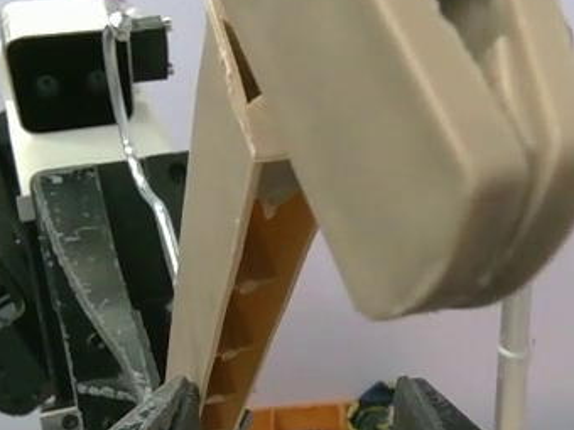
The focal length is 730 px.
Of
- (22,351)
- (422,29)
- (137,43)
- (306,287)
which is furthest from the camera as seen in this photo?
(306,287)

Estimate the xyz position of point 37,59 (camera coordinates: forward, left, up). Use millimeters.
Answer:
(258, 84, 52)

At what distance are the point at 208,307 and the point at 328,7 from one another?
0.073 meters

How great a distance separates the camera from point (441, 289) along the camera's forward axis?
6.2cm

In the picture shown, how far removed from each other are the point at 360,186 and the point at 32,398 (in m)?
0.332

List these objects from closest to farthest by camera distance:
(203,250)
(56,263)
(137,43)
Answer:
1. (203,250)
2. (56,263)
3. (137,43)

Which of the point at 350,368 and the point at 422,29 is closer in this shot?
the point at 422,29

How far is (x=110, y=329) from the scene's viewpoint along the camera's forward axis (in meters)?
0.223

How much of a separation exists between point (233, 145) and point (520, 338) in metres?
0.492

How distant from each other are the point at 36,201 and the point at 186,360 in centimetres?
11.9

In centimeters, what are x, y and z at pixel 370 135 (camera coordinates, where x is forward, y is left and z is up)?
(6.7, -0.8, 0.7)

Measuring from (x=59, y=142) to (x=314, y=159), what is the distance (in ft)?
0.721

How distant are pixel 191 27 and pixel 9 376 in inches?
17.83

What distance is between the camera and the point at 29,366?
350 millimetres

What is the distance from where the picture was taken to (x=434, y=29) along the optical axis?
62 millimetres

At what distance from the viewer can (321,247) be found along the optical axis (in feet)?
2.654

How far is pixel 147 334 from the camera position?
0.228m

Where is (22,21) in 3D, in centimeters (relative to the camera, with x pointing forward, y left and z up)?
(25.7, 8.8, 6.4)

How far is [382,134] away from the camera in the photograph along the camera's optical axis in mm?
65

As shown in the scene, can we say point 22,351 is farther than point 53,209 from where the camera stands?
Yes

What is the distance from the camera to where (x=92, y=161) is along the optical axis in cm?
27.6

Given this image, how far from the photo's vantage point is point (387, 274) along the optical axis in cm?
6.8

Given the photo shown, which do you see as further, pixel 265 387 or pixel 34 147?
pixel 265 387
